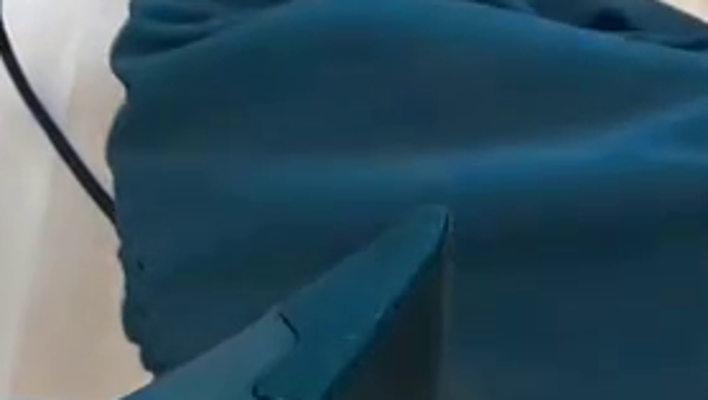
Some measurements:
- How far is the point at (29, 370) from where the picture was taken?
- ~32.1 cm.
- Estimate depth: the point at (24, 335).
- ~32.8 cm.
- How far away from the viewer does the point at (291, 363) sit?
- ~6.9 cm.
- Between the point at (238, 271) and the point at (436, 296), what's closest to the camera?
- The point at (436, 296).
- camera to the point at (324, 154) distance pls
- ~20.8 cm.
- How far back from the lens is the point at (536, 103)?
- ~19.6 cm.
